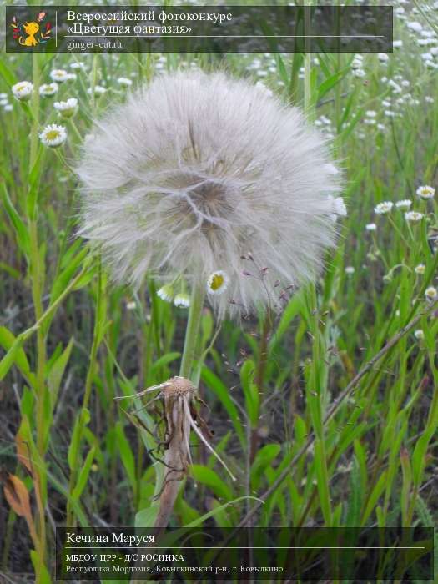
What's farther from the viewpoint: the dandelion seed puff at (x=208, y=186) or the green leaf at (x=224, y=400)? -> The green leaf is more distant.
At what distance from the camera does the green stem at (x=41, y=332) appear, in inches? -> 16.6 inches or so.
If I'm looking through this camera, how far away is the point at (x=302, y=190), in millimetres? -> It's 405 millimetres away.
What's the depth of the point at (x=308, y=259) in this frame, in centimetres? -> Depth: 41.5 centimetres.
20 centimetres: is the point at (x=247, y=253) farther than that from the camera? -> Yes
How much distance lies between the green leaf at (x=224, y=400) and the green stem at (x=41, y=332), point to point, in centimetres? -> I get 10.9 centimetres.
